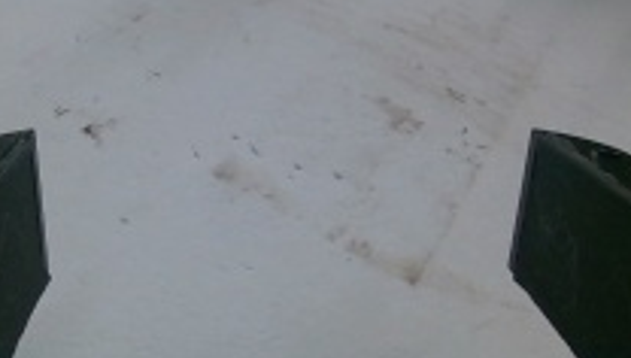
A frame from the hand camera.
Query: I want to know how far point (568, 292) is from point (392, 226). In inches, please.
Result: 4.7
Query: I want to know how far point (147, 122) is from point (359, 350). In inches, please.
Result: 4.4
Query: I want to know how far point (98, 280) is from point (386, 59). In inches, please.
Result: 6.5
Query: Point (147, 122) — depth? In inches, please.
Result: 9.1
Query: For point (386, 59) and point (359, 350), which is farther from the camera?
Result: point (386, 59)
Query: Depth estimate for point (392, 226), please. In inches, please.
Result: 8.6
